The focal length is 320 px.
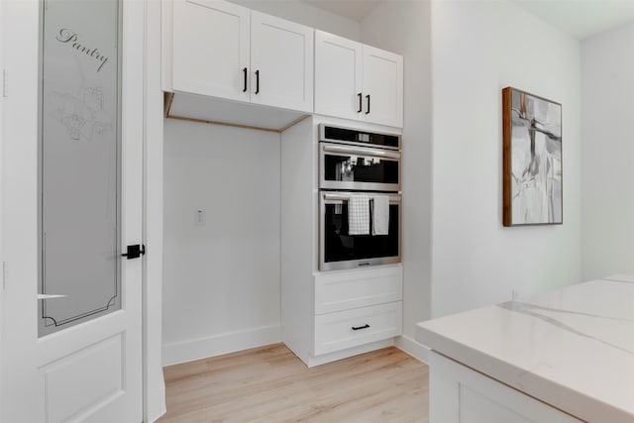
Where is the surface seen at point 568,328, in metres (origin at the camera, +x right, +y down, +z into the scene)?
(0.57, 0.27, 0.74)

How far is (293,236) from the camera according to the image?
2.49 metres

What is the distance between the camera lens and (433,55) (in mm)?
2346

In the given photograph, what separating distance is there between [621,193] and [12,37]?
4.65m

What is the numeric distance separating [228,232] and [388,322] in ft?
4.72

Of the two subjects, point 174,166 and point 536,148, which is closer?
point 174,166

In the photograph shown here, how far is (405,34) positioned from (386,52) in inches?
9.9

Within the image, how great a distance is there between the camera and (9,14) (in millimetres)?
1164

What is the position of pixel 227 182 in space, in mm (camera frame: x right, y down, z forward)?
(-695, -223, 2502)

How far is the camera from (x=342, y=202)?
7.54 feet

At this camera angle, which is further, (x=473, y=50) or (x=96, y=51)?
(x=473, y=50)

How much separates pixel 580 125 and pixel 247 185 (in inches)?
143

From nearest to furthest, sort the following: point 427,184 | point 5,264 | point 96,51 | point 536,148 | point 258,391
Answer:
point 5,264 → point 96,51 → point 258,391 → point 427,184 → point 536,148

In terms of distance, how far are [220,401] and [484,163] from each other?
101 inches

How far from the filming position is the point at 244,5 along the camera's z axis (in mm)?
2521

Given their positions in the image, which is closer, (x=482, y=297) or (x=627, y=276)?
(x=627, y=276)

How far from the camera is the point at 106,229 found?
1.53 m

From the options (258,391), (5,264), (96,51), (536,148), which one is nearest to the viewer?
(5,264)

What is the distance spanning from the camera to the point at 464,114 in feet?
8.30

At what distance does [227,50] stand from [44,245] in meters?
1.39

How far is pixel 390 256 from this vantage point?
8.25 ft

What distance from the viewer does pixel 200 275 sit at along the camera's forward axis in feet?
7.95

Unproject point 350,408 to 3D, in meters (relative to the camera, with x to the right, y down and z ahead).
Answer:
(0.19, 1.12, 1.83)
